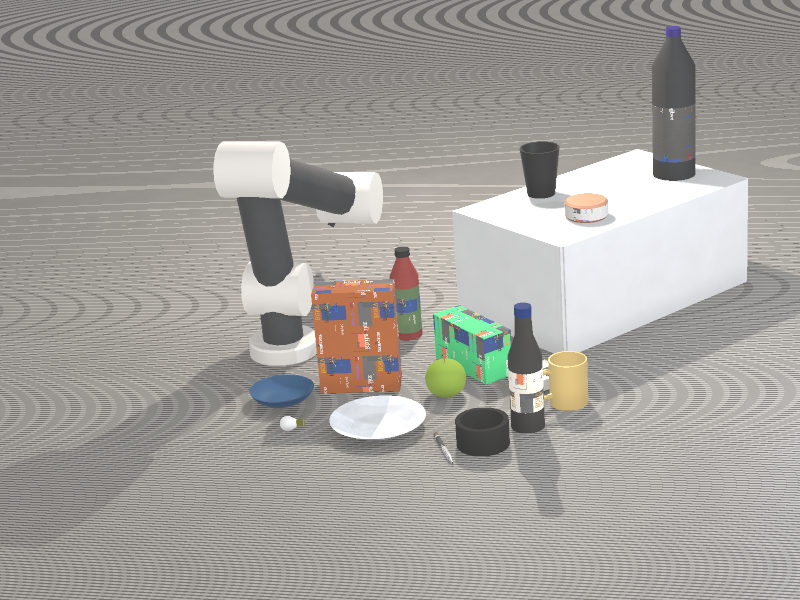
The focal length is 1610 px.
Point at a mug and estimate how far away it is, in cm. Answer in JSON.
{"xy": [567, 380], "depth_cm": 288.4}
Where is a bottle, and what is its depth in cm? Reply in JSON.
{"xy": [407, 295], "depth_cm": 321.2}
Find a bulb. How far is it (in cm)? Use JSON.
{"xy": [291, 423], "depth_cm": 289.9}
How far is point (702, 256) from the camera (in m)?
3.294
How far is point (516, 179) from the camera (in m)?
4.147
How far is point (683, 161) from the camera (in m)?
3.327
